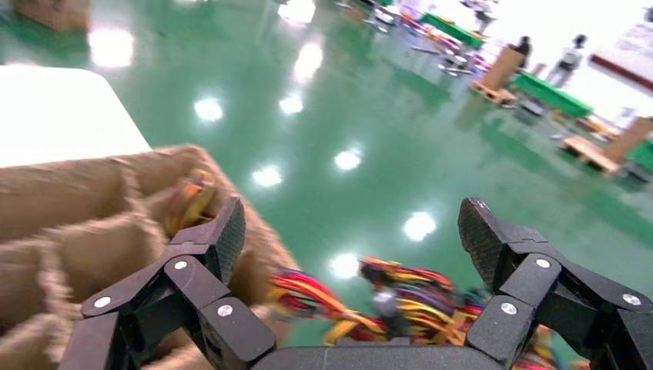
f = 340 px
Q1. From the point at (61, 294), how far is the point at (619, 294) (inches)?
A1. 14.3 inches

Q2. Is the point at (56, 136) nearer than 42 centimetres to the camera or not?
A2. no

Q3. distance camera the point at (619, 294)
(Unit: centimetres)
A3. 8.8 centimetres

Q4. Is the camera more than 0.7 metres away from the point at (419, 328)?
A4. no

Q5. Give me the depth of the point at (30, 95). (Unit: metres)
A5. 0.804 metres

